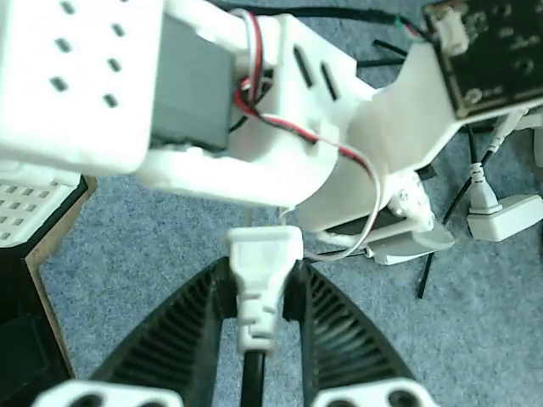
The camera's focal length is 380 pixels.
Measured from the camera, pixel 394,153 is 13 centimeters away.
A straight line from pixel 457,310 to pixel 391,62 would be 20 centimeters long.
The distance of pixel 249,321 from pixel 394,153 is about 7 centimeters.
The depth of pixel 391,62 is 30 centimeters.
